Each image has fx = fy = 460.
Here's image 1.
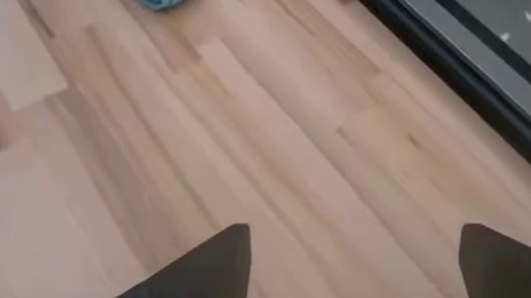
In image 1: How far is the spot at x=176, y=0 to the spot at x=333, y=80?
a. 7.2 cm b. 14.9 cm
b
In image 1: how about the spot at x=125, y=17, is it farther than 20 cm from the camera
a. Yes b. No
a
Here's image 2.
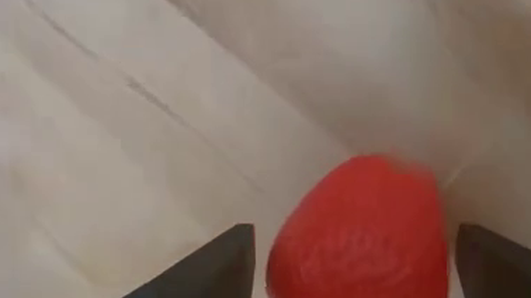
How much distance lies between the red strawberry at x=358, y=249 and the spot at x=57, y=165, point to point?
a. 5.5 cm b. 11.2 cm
b
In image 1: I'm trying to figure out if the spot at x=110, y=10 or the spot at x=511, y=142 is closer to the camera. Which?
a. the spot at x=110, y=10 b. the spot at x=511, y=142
b
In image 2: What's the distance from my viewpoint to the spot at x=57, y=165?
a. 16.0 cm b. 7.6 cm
a
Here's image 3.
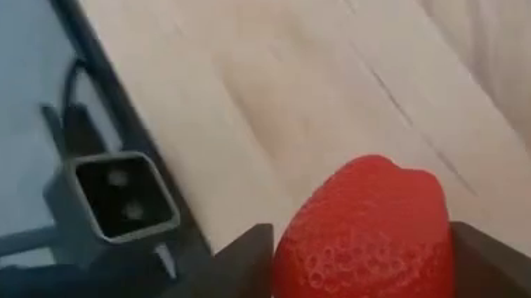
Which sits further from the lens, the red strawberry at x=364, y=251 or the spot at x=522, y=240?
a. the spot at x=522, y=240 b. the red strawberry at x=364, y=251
a
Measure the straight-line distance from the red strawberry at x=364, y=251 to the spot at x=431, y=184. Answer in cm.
2.7 cm
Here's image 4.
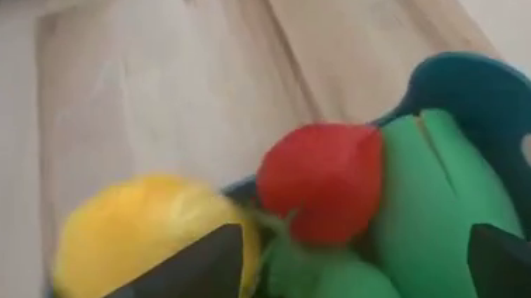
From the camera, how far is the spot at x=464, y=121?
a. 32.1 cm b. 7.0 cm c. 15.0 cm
c
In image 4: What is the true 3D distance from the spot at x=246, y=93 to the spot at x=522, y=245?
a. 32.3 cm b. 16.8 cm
b
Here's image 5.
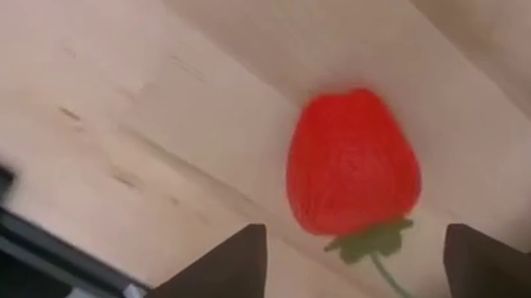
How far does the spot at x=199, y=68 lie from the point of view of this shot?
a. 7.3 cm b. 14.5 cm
b
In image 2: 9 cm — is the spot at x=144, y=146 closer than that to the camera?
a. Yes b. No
b
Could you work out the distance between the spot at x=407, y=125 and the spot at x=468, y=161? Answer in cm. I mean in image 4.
2.2 cm
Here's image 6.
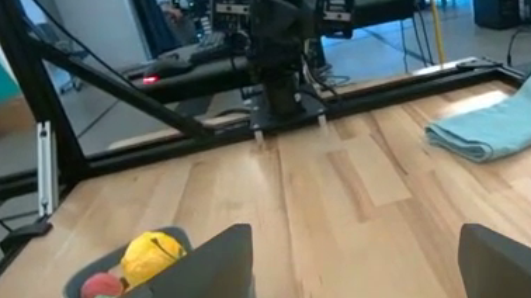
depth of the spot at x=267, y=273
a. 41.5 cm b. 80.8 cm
a
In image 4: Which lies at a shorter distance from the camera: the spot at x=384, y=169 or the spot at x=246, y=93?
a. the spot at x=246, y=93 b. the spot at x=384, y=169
b
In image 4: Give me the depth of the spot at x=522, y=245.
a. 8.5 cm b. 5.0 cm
a
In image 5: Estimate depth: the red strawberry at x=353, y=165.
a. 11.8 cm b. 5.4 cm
a
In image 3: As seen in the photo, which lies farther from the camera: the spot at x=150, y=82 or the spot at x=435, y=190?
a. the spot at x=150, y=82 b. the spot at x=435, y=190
a
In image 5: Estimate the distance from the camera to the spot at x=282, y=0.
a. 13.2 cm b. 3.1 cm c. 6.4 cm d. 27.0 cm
a
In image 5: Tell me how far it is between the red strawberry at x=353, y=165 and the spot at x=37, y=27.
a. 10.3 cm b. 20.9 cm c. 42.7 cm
a
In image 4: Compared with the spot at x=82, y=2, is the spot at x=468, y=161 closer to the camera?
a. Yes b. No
a
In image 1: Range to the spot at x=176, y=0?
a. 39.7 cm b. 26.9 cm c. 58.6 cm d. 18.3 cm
a
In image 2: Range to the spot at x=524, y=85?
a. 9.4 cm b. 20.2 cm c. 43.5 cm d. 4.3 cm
a
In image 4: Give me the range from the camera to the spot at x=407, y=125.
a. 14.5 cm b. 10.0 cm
a
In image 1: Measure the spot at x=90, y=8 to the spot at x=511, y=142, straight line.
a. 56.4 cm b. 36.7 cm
b
